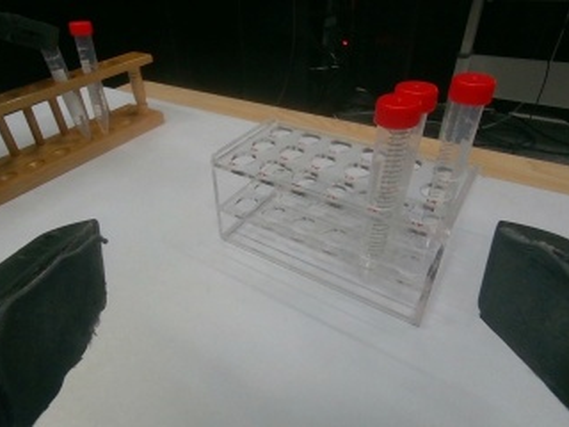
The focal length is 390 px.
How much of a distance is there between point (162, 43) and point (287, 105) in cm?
56.5

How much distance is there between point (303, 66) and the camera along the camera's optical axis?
1.580m

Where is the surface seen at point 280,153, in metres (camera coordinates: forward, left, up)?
(0.268, 0.004, 0.041)

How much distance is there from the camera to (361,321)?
24.0 centimetres

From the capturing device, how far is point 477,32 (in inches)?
58.67

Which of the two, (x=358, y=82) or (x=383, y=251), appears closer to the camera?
(x=383, y=251)

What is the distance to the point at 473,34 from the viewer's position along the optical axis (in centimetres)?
145.0

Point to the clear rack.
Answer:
(338, 221)

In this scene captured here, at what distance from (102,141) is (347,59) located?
5.929 feet

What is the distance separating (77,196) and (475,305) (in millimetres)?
341

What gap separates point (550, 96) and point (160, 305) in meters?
1.653

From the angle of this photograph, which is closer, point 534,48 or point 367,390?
point 367,390

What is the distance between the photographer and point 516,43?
1559mm

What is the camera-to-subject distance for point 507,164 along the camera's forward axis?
426 millimetres

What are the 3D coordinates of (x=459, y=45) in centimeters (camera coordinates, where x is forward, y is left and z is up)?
(149.4, -65.0, 62.8)

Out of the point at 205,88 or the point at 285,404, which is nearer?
the point at 285,404

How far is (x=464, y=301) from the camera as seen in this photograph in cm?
25.3

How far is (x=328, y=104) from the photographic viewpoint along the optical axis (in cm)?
193.7
